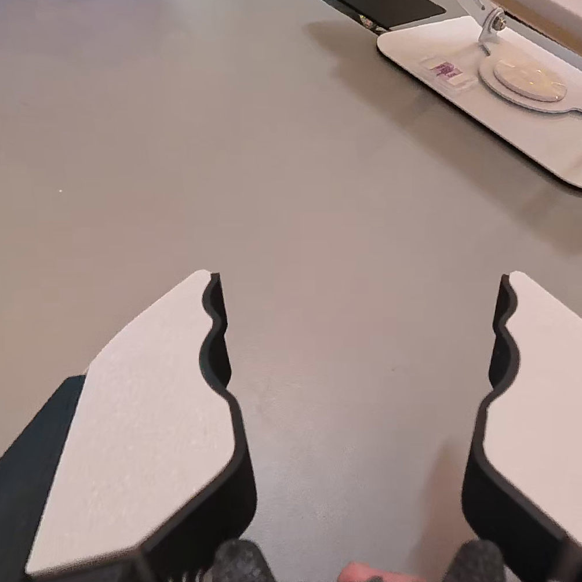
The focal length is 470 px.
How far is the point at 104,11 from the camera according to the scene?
363mm

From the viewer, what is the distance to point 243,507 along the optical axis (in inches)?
3.01

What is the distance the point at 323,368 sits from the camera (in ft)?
0.635

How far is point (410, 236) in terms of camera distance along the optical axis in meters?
0.248

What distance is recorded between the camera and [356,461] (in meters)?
0.171

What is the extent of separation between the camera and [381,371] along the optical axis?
0.639 ft

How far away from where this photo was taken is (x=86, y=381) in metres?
0.093

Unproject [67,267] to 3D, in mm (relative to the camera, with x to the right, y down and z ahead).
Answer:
(-92, -10, 217)

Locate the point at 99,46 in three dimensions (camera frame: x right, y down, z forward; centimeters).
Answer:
(-12.1, -16.1, 33.4)

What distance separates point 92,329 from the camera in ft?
0.652

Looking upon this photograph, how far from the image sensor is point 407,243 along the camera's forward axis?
0.244m

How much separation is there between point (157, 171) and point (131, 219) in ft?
0.122

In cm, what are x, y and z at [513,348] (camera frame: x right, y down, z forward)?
(4.6, 1.2, 9.0)
